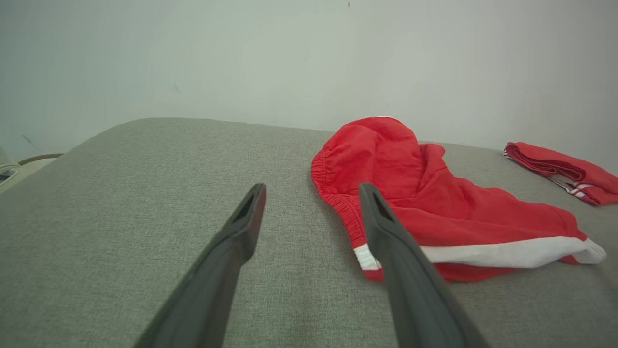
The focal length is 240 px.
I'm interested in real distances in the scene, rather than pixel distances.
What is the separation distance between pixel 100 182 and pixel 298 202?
0.220 m

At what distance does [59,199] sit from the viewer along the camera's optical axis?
22.8 cm

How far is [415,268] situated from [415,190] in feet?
0.690

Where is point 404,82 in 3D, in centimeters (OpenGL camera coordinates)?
(24.7, 20.9, -57.9)

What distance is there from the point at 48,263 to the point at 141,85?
505mm

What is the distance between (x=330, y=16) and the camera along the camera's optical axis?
1.658 feet

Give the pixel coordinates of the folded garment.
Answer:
[565,168]

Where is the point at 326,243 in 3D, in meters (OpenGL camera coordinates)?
(0.018, -0.068, -0.209)

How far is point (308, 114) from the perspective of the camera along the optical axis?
1.982ft

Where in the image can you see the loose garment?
(434, 207)

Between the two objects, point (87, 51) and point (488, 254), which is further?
point (87, 51)

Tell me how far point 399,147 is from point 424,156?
32mm

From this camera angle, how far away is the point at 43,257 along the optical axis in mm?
175

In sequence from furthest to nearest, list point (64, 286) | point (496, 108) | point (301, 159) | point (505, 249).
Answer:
point (496, 108) > point (301, 159) > point (505, 249) > point (64, 286)

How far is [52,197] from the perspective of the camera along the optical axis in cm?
23.0

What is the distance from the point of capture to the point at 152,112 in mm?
582

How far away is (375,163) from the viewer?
27.4 centimetres

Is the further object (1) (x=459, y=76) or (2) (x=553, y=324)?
(1) (x=459, y=76)

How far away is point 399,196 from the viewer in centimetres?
24.8
